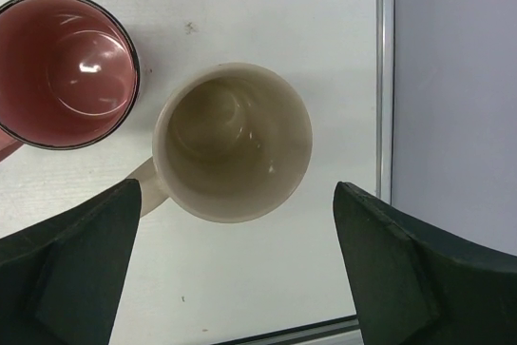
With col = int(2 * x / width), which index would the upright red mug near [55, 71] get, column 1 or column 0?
column 0
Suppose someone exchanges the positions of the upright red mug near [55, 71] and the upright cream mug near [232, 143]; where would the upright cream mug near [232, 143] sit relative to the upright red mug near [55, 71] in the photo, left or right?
left
